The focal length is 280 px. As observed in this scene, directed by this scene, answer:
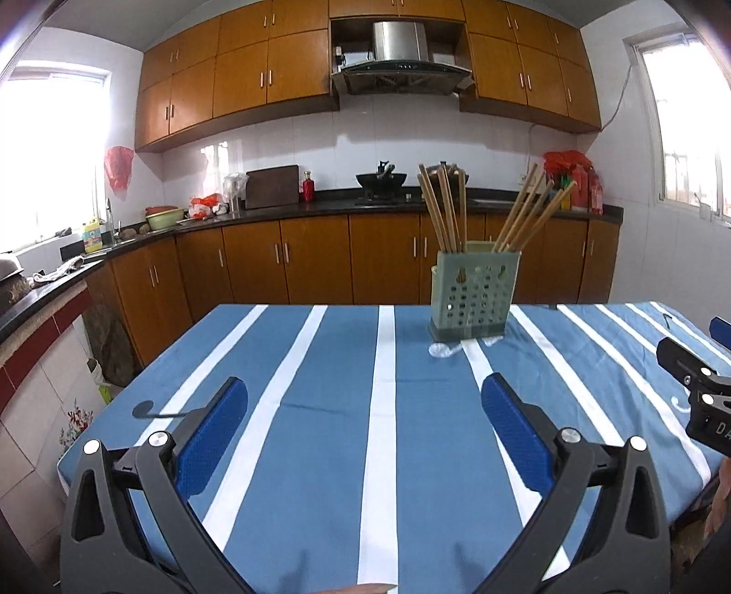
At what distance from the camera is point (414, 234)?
1483mm

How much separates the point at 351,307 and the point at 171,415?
0.383 m

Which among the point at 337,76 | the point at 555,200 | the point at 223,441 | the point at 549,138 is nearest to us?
the point at 223,441

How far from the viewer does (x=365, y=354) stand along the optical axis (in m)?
0.408

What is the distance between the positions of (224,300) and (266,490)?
1683 millimetres

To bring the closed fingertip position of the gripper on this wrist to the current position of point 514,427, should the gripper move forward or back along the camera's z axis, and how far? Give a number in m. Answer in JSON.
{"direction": "back", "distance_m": 0.052}

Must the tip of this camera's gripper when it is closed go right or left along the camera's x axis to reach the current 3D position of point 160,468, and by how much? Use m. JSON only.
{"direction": "left", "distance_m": 0.054}

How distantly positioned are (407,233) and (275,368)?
1247 millimetres

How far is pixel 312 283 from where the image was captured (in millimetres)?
1601

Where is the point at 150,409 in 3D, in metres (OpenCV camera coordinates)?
(-0.281, 0.148, 0.269)

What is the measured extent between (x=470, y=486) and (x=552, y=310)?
46.0 centimetres

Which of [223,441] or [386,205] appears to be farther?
[386,205]

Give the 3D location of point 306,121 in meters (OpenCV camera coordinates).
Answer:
(-0.429, -1.291, 1.763)

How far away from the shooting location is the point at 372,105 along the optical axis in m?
1.707

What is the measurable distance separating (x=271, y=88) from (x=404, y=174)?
3.391 ft

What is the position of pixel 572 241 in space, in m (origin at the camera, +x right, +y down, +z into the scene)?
(1.346, -0.358, 1.435)

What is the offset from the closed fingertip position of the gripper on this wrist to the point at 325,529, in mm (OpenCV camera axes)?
(-30, 148, 33)

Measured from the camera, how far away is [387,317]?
51.5 cm

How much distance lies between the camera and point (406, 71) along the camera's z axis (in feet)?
4.111

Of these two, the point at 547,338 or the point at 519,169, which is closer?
the point at 547,338

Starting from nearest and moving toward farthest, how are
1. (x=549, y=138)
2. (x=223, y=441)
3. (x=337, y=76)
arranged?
(x=223, y=441) → (x=337, y=76) → (x=549, y=138)

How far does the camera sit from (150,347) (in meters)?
1.262

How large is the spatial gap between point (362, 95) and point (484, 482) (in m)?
2.215

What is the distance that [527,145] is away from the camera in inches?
68.09

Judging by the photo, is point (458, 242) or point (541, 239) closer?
point (458, 242)

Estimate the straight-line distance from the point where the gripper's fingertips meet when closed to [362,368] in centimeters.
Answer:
25.4

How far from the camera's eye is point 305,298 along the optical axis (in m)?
1.638
